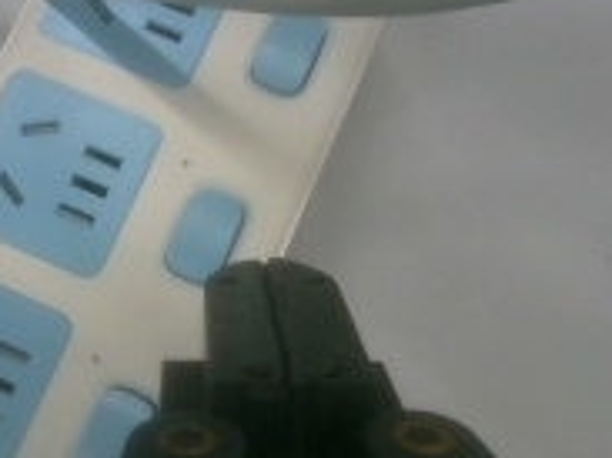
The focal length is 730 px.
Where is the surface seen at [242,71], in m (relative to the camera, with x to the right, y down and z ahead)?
(-0.013, -0.032, 0.150)

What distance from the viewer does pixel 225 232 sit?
143 millimetres

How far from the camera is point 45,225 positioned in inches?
5.41

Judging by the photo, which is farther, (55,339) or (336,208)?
(336,208)

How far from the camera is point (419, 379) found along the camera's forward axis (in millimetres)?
172

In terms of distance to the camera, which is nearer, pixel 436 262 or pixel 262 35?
pixel 262 35

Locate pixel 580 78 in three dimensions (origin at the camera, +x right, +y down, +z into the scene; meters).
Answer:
(0.066, -0.037, 0.193)

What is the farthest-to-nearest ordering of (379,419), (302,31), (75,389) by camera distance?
(302,31), (75,389), (379,419)

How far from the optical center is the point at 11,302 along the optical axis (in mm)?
134

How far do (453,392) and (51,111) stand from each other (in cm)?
10.9

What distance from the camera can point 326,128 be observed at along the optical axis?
0.494 ft

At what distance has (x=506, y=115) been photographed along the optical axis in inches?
7.40

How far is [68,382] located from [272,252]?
4.7 cm

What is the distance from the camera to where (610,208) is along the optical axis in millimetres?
187

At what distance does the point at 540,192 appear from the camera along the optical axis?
0.18 meters

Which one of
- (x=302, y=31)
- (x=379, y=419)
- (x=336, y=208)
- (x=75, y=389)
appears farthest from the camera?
(x=336, y=208)

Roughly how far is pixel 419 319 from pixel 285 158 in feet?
0.18

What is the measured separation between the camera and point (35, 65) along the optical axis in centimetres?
14.4

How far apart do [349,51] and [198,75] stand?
0.103 ft

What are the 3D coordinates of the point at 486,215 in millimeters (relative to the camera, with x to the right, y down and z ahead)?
(42, -3, 182)

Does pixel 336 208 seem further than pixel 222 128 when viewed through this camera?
Yes

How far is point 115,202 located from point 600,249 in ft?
0.38

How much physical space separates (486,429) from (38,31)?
13.2 centimetres
